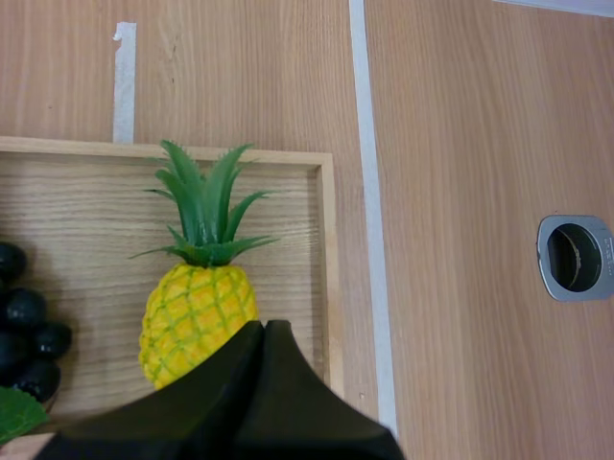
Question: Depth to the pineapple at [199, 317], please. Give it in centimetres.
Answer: 16.8 cm

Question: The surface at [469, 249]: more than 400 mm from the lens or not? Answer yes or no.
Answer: No

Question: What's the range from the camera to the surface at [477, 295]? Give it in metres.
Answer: 0.274 m

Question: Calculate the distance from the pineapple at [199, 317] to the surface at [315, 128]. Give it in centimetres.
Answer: 15.8 cm

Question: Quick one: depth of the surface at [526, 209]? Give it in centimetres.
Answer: 29.4 cm

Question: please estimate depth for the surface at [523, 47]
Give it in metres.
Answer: 0.317 m

